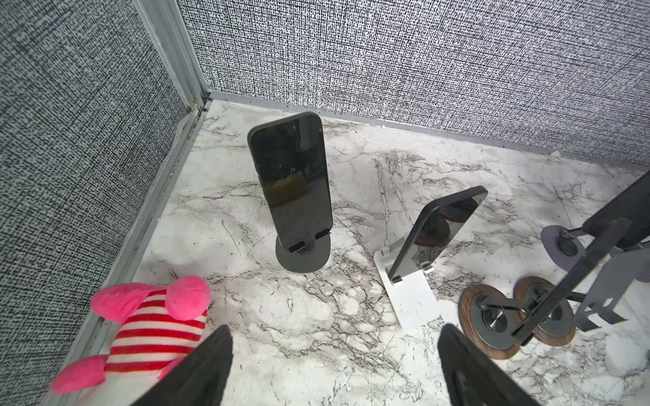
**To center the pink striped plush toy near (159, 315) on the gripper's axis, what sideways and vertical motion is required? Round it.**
left by 17 centimetres; down by 10 centimetres

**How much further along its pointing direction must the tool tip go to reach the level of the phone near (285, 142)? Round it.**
about 15 centimetres

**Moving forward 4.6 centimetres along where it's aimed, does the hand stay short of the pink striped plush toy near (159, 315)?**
yes

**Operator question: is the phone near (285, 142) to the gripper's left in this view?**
yes

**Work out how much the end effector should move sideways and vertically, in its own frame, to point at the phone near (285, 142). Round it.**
left by 4 centimetres; up by 4 centimetres

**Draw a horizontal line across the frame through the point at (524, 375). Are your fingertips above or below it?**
above

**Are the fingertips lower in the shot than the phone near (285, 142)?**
yes

